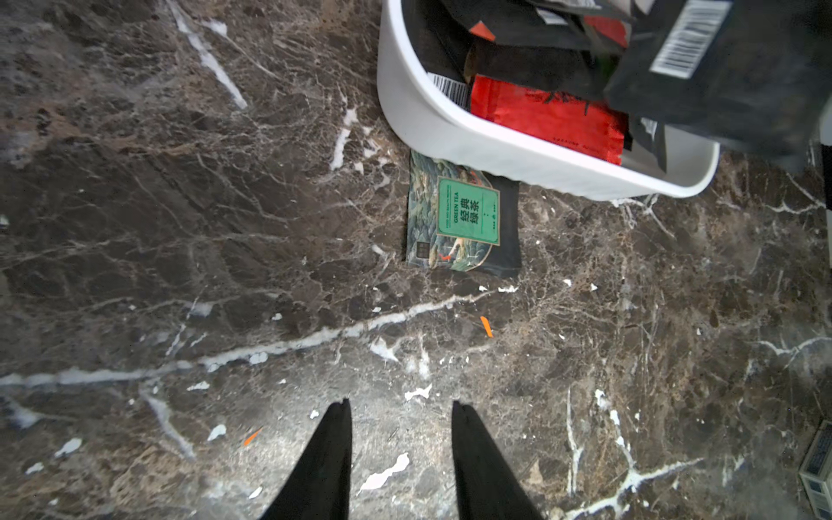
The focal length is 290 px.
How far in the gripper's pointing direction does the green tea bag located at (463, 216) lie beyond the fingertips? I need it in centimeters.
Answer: Looks like 12 centimeters.
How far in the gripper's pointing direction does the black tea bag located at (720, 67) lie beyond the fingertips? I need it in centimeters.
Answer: Looks like 8 centimeters.
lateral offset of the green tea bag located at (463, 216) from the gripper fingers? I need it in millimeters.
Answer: Just about 36 millimeters to the right.
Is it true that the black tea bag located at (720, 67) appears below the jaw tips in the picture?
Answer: No.
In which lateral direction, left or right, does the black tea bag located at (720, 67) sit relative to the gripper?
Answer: Confirmed: right.
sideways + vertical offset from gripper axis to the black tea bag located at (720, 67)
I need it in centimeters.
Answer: The gripper should go 13 centimeters to the right and 10 centimeters up.
